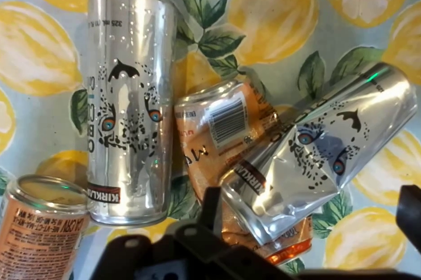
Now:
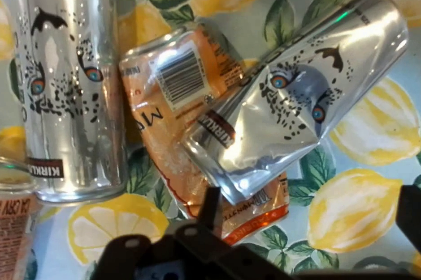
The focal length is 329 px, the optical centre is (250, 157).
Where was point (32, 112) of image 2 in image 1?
[100, 145]
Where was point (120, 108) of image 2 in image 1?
[170, 143]
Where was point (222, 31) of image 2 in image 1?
[261, 79]
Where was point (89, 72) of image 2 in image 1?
[152, 114]
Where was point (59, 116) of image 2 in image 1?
[124, 150]
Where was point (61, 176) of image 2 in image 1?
[118, 201]
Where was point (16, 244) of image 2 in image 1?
[66, 258]
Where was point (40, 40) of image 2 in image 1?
[115, 86]
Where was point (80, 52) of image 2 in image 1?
[147, 97]
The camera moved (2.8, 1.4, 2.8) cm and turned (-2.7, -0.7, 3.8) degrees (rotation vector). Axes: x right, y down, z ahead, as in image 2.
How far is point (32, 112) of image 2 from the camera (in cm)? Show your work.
In image 1: (100, 145)
Lens distortion: small
With the camera's turn undone = (100, 145) rotated by (2.7, 0.7, -3.8) degrees = (104, 139)
Parallax in x = 104 - 32 = 72 px
Pixels from centre = 104 - 250 = -146 px
Depth = (focal length · move right - pixels from centre · move ahead) / parallax = (329 · 2.8 - (-146) · 2.8) / 72 = (921.2 - (-408.8)) / 72 = 1330 / 72 = 18.5 cm
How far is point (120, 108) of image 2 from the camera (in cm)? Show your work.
In image 1: (170, 143)
Lens distortion: small
With the camera's turn undone = (170, 143) rotated by (2.7, 0.7, -3.8) degrees = (173, 133)
Parallax in x = 173 - 120 = 53 px
Pixels from centre = 173 - 250 = -77 px
Depth = (focal length · move right - pixels from centre · move ahead) / parallax = (329 · 2.8 - (-77) · 2.8) / 53 = (921.2 - (-215.6)) / 53 = 1136.8 / 53 = 21.4 cm
